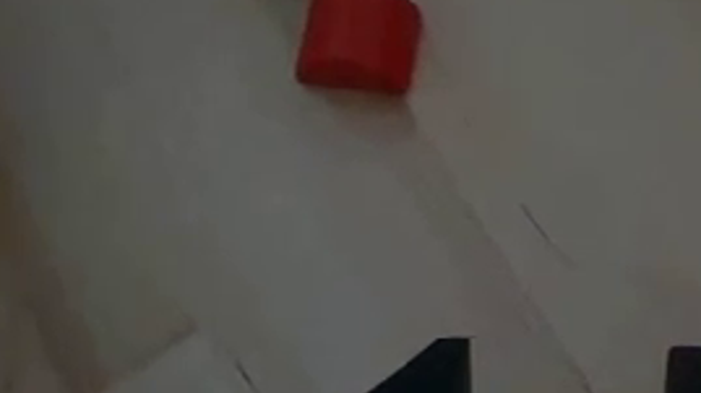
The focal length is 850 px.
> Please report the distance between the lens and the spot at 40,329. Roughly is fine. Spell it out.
two hundred ninety-three millimetres
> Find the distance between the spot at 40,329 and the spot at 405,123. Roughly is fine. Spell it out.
one hundred thirty-five millimetres
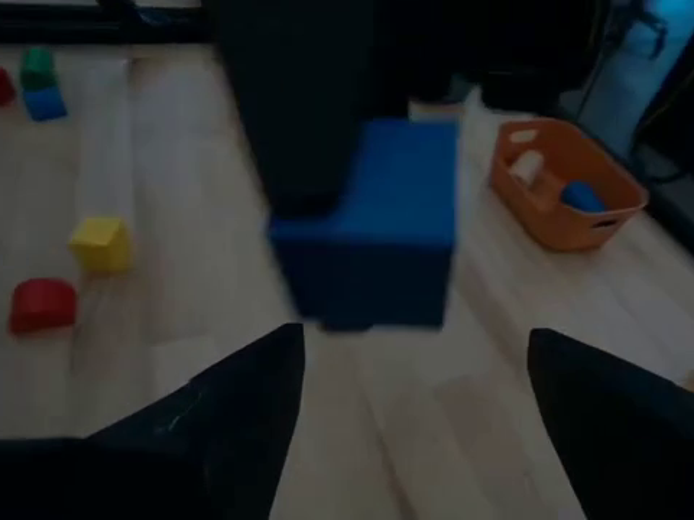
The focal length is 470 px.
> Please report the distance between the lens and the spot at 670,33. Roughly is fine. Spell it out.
three thousand two hundred twenty-eight millimetres
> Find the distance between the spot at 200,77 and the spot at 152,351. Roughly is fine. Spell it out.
four hundred six millimetres
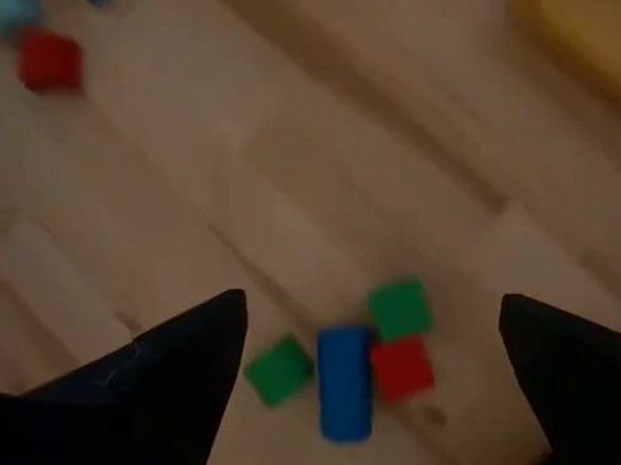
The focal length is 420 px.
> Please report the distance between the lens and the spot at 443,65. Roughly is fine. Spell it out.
two hundred sixty-one millimetres
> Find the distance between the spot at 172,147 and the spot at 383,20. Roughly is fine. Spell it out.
one hundred sixty-three millimetres
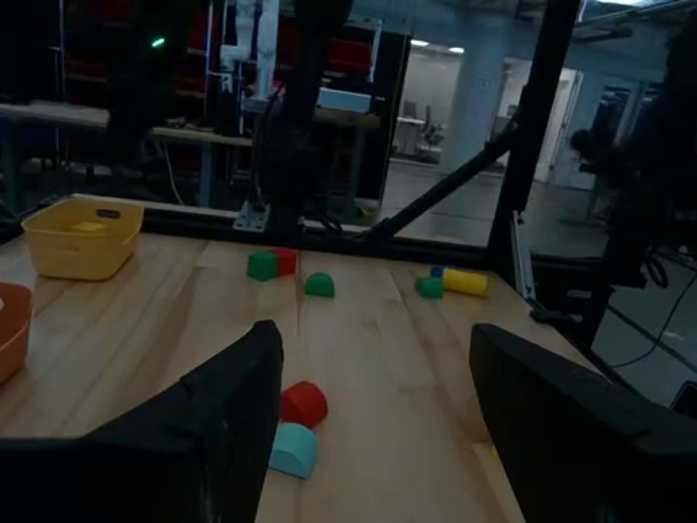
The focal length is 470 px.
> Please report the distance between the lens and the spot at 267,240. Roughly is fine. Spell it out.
seven hundred sixty millimetres
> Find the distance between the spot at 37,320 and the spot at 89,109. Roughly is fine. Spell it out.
three thousand two hundred ninety-seven millimetres
